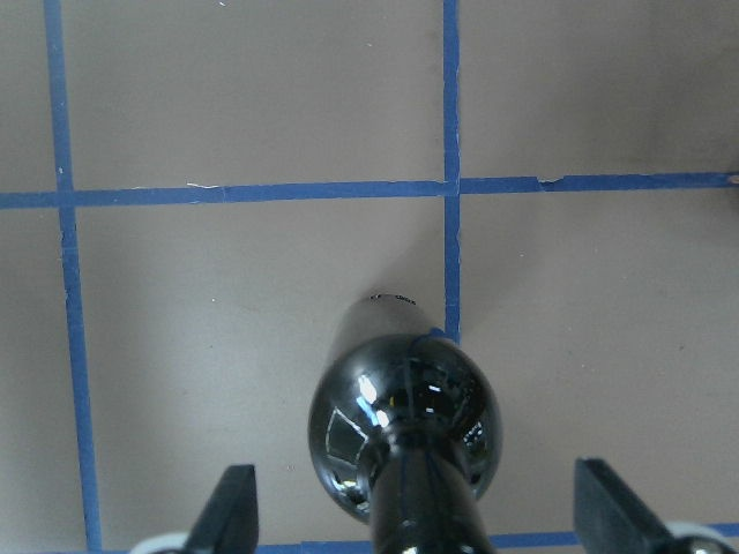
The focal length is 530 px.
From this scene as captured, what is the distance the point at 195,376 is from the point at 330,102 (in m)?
0.195

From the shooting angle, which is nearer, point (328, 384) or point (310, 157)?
point (328, 384)

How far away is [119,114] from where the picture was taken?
12.91 inches

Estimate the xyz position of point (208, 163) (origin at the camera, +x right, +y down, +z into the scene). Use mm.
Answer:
(-104, -69, 332)

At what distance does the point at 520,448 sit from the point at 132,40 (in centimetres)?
35.8

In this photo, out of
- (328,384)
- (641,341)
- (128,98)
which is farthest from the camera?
(641,341)

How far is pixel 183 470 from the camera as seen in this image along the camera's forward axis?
35.3 centimetres

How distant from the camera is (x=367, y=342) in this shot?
0.664ft

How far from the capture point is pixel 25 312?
33.9cm

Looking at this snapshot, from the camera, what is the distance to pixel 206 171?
333 mm

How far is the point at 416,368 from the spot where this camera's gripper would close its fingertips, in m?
0.037

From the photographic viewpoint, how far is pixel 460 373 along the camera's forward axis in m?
0.192

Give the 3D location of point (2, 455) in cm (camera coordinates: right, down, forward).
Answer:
(-24.6, 12.0, 34.8)

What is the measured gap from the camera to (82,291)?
339mm

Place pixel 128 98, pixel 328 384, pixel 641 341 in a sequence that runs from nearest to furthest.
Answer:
1. pixel 328 384
2. pixel 128 98
3. pixel 641 341

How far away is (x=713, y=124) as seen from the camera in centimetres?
33.8

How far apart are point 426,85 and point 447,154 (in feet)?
0.143

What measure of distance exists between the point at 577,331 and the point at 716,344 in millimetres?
94

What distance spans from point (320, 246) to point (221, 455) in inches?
6.04

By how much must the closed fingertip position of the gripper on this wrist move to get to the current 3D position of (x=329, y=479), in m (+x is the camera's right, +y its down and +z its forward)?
(-0.027, 0.012, 0.026)

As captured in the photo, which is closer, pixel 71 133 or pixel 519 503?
pixel 71 133

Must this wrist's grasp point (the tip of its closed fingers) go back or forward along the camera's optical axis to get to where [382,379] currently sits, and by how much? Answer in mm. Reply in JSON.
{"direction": "forward", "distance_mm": 23}

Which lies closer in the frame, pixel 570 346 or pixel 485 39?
pixel 485 39

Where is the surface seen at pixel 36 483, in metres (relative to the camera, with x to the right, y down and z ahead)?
(-0.225, 0.139, 0.351)

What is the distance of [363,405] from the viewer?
17.9 cm

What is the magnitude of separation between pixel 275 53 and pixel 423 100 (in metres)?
0.095

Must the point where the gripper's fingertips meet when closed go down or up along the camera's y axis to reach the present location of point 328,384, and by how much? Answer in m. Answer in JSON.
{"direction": "up", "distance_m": 0.020}
